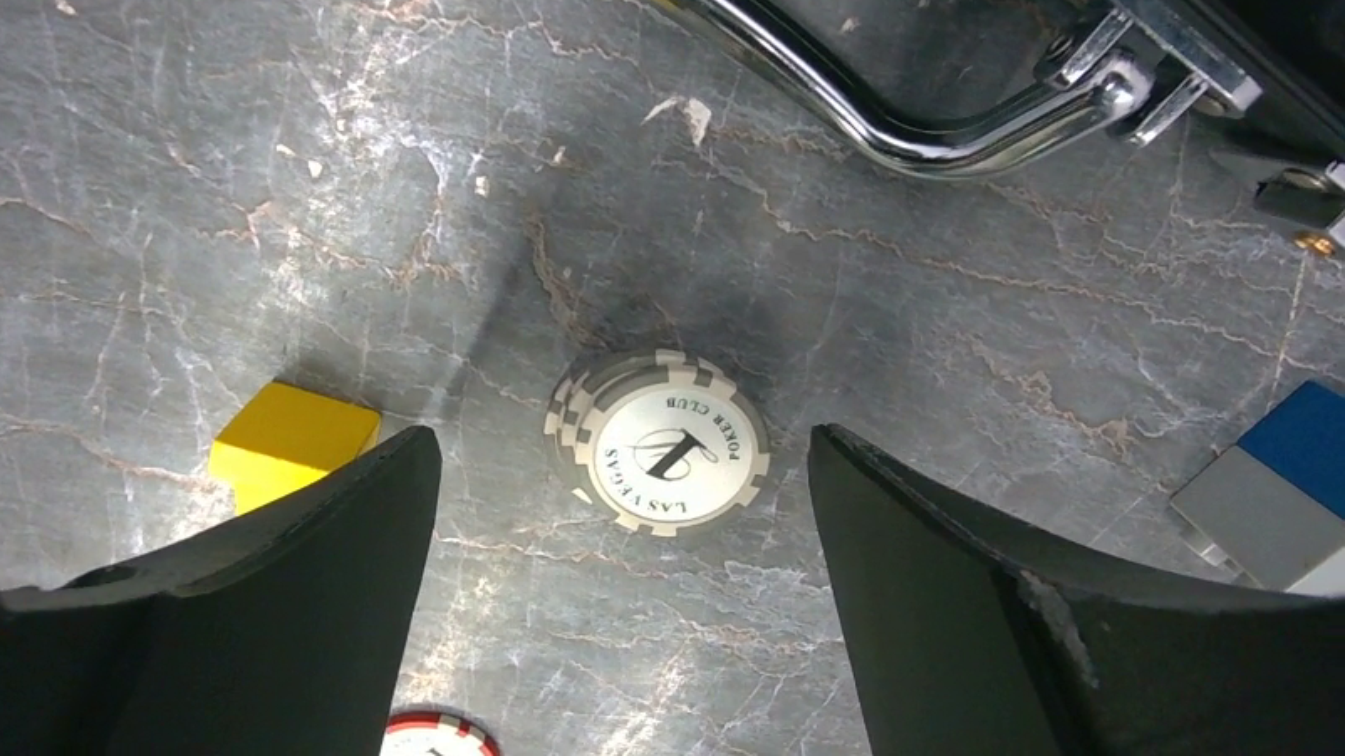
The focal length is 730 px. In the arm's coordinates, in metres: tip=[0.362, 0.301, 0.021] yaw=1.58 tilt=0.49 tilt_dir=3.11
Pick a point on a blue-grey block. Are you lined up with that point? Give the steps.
Blue-grey block: pixel (1268, 525)
Going straight down, the gripper lands at: (624, 439)
Offset right in the image: about 0.133 m
Offset up in the image: about -0.017 m
Image right, in the arm's axes = (cos(yaw), sin(yaw)) = (cos(1.58), sin(1.58)) = (-0.009, 1.000)
Image up, in the arm's axes = (-sin(yaw), cos(yaw)) = (-1.000, -0.009)
Move = offset right * image right + offset up * image up = 0.133 * (-0.009, 1.000) + (-0.017) * (-1.000, -0.009) = (0.016, 0.133) m
Goal = tip + move = (0.362, 0.301) + (0.016, 0.133) = (0.378, 0.434) m
Length of the move = sqrt(0.016^2 + 0.133^2) = 0.134 m
Lined up (within 0.02 m)? 0.134 >= 0.02, so no
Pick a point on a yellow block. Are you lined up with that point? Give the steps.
Yellow block: pixel (296, 436)
Going straight down, the gripper lands at: (624, 439)
Offset right in the image: about -0.065 m
Offset up in the image: about 0.004 m
Image right, in the arm's axes = (cos(yaw), sin(yaw)) = (cos(1.58), sin(1.58)) = (-0.009, 1.000)
Image up, in the arm's axes = (-sin(yaw), cos(yaw)) = (-1.000, -0.009)
Move = offset right * image right + offset up * image up = -0.065 * (-0.009, 1.000) + 0.004 * (-1.000, -0.009) = (-0.003, -0.065) m
Goal = tip + move = (0.362, 0.301) + (-0.003, -0.065) = (0.359, 0.236) m
Length of the move = sqrt((-0.003)^2 + (-0.065)^2) = 0.065 m
Lined up (within 0.02 m)? 0.065 >= 0.02, so no
